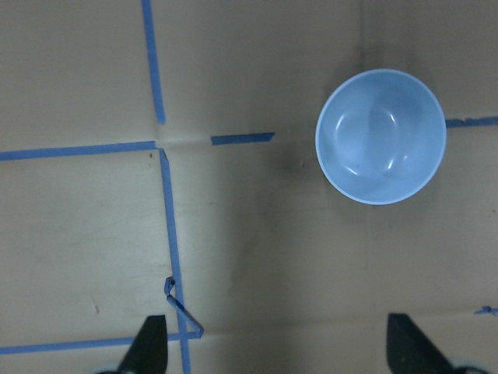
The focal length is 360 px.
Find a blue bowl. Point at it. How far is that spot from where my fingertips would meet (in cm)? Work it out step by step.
Where the fingertips would meet: at (279, 318), depth ≈ 16.0 cm
Blue bowl: at (380, 136), depth ≈ 40.8 cm
Ahead = object depth − fingertip depth = 40.8 − 16.0 = 24.8 cm
Right of the fingertips ≈ 13.4 cm
Down from the fingertips ≈ -11.6 cm
Straight-line distance = √(ahead² + right² + down²) = √(24.8² + 13.4² + (-11.6)²) = 30.5 cm
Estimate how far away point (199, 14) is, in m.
0.39
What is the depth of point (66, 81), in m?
0.39
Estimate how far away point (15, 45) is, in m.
0.39
